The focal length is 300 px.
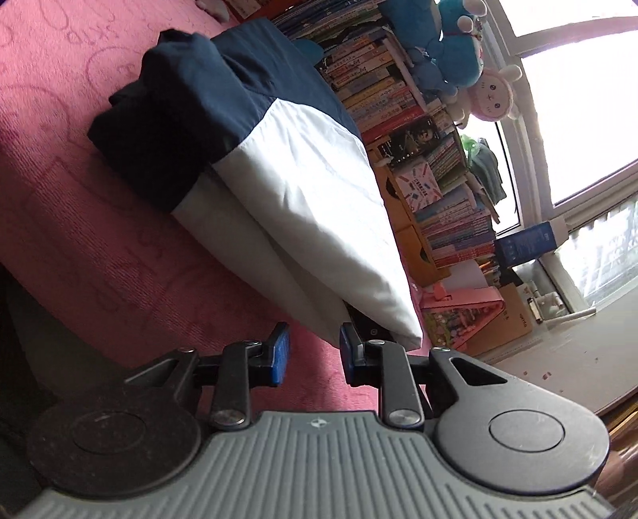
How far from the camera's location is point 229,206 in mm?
128

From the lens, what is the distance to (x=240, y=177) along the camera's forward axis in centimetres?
11.3

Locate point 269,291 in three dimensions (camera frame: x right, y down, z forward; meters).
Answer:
(-0.025, 0.017, 0.155)

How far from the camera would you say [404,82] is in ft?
1.867

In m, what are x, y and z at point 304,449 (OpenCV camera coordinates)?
(-0.003, 0.037, 0.050)

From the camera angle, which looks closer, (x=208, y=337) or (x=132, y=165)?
(x=132, y=165)

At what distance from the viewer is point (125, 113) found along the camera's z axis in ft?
0.312

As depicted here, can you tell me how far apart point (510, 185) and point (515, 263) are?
29.5 centimetres

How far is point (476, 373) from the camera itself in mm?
74

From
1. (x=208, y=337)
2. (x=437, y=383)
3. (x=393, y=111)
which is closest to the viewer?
(x=437, y=383)

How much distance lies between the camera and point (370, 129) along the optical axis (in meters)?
0.636

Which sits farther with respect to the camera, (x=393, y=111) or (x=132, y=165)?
(x=393, y=111)

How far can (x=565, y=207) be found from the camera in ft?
2.886

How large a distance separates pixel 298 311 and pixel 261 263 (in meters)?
0.037

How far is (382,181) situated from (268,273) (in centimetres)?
60.5

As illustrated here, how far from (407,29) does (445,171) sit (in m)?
0.399

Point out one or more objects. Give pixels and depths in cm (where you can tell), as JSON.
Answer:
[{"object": "folded garment", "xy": [302, 191]}, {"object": "pink rabbit-patterned cover", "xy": [119, 260], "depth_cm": 10.3}]

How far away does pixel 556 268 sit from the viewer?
848 millimetres
